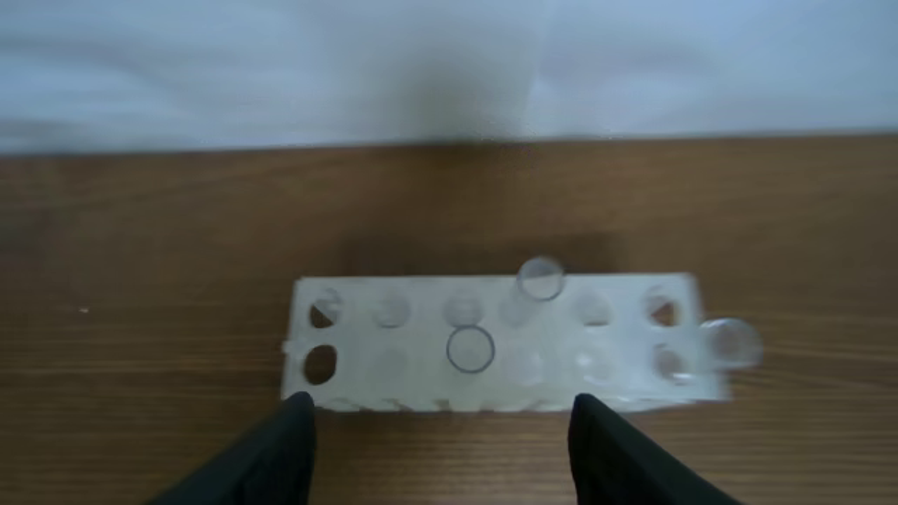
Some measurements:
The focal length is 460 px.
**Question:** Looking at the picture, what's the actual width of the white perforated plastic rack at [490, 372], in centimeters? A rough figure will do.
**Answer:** 6 centimeters

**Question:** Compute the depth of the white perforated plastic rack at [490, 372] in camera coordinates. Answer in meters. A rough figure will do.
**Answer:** 0.20 meters

